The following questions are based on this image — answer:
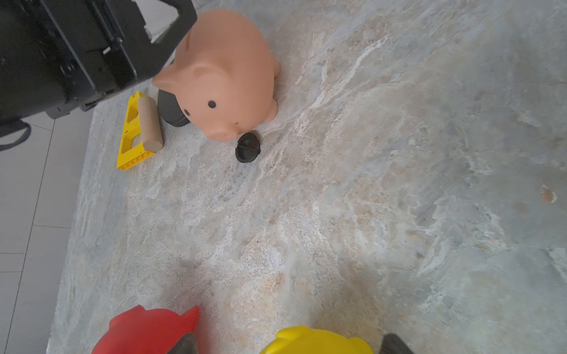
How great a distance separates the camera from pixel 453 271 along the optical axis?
189 millimetres

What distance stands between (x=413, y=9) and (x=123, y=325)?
410 mm

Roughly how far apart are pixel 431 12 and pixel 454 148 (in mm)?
123

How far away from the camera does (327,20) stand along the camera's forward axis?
1.013 feet

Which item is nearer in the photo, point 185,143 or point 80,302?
point 185,143

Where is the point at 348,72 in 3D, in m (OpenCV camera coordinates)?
(0.068, -0.100, 0.279)

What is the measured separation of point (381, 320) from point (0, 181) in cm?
79.5

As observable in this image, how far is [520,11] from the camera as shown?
207 millimetres

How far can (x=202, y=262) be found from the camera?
0.336 meters

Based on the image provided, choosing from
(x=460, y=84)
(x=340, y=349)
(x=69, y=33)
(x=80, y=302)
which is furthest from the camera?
(x=80, y=302)

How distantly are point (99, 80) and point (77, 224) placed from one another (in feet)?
1.806

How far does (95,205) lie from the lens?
0.540 metres

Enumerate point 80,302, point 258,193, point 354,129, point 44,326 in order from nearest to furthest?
point 354,129 < point 258,193 < point 80,302 < point 44,326

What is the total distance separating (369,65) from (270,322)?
0.264m

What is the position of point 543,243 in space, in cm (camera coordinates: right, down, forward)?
(17.2, 4.1, 16.6)

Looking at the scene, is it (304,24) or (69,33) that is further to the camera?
(304,24)

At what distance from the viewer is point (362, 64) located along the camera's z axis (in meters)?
0.272

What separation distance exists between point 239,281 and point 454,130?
25.6 cm

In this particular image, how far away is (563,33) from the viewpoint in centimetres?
18.9

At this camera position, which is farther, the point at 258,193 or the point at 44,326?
the point at 44,326

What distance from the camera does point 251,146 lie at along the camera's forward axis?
0.319 m

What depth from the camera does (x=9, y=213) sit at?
58.2cm

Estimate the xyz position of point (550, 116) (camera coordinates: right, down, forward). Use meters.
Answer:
(0.186, -0.039, 0.181)
